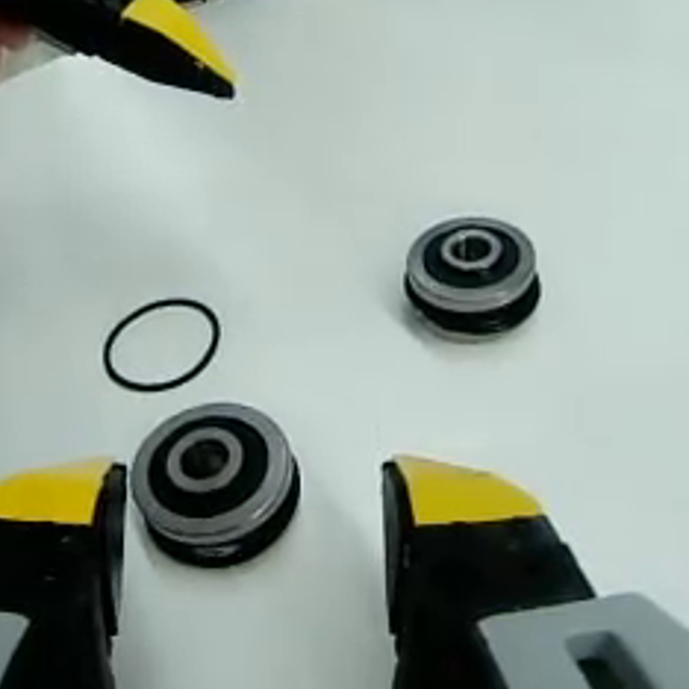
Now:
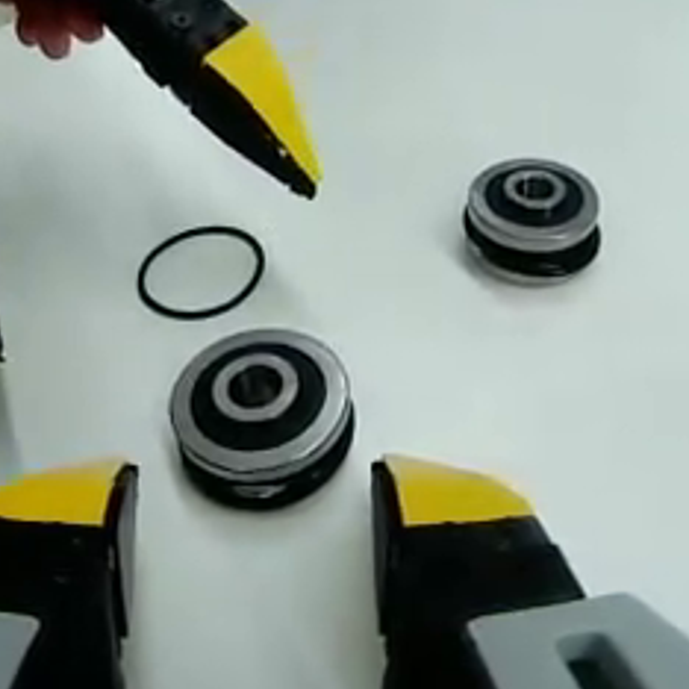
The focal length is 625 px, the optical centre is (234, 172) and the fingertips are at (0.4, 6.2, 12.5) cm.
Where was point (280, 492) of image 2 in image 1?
[235, 551]
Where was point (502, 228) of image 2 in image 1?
[440, 292]
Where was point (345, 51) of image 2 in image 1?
[297, 103]
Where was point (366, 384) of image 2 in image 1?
[314, 445]
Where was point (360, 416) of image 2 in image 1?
[305, 480]
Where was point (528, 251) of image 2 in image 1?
[467, 312]
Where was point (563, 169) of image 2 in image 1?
[499, 225]
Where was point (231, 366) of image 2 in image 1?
[183, 441]
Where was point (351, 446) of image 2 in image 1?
[298, 506]
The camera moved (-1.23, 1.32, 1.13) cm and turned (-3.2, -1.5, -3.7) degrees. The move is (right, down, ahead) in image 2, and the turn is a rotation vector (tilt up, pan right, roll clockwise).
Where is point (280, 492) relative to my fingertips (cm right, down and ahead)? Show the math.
In image 1: (235, 551)
Lens distortion: too large to triangulate
Depth ≈ 12.3 cm
Right of the camera ≈ 1.0 cm
Down from the camera ≈ 6.9 cm
From the fingertips = (right, down, depth) − fingertips = (1.0, 6.9, 12.3) − (0.4, 6.2, 12.5) = (0.6, 0.7, -0.2) cm
Between the fingers? yes
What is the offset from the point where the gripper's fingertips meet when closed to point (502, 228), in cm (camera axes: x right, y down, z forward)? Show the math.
In image 1: (440, 292)
Lens distortion: too large to triangulate
Depth ≈ 16.5 cm
Right of the camera ≈ 7.6 cm
Down from the camera ≈ 1.6 cm
From the fingertips = (right, down, depth) − fingertips = (7.6, 1.6, 16.5) − (0.4, 6.2, 12.5) = (7.2, -4.6, 4.0) cm
Between the fingers? no
